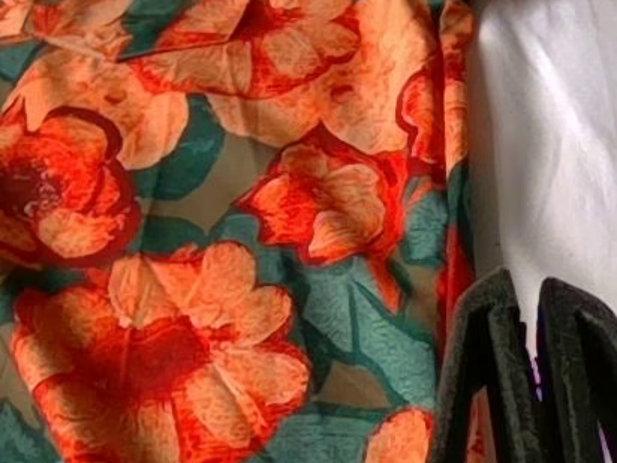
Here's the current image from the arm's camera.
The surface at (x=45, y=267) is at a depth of 0.375 m.
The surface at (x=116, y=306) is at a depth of 0.358 m.
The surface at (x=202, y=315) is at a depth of 0.349 m.
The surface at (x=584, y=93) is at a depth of 0.389 m.
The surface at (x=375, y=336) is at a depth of 0.328 m.
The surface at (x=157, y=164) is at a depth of 0.401 m.
